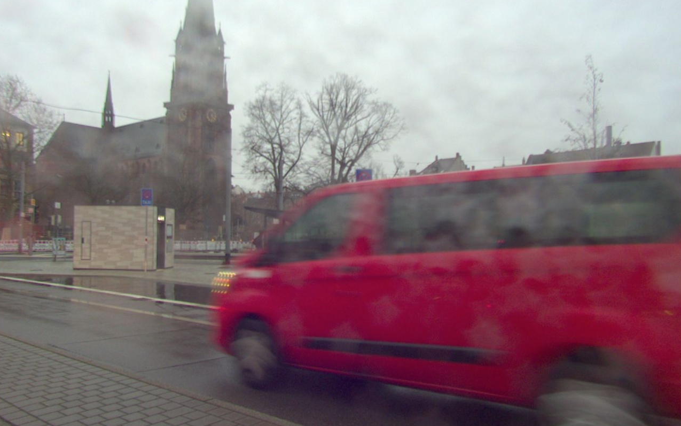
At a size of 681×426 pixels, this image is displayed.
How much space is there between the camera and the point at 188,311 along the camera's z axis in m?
11.3

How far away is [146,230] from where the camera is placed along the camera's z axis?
19209 millimetres

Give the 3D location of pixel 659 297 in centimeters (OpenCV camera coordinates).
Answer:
(187, 49, 332)

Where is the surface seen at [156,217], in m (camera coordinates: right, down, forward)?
(-6.87, 0.15, 19.36)

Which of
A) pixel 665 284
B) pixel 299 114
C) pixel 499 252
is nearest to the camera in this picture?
pixel 665 284

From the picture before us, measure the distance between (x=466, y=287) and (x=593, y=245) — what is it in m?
0.86

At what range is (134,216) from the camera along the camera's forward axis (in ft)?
74.2

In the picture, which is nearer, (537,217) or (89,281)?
(537,217)

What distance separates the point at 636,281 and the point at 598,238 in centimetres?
33

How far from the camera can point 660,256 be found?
3357mm

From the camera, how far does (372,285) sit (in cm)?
432

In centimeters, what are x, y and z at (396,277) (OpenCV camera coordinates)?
(42, 49, 422)

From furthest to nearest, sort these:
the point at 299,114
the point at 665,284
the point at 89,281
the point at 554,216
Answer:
1. the point at 299,114
2. the point at 89,281
3. the point at 554,216
4. the point at 665,284

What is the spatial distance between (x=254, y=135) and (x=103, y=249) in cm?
4638

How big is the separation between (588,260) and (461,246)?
0.83m

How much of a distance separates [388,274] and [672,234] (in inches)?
74.2

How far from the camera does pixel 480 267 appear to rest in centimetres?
387

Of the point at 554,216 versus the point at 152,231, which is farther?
the point at 152,231

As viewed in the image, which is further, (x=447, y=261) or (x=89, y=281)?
(x=89, y=281)

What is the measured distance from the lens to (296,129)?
6796 cm

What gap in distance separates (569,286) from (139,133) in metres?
18.1

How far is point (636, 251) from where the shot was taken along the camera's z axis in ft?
11.2

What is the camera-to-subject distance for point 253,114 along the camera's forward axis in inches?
2449
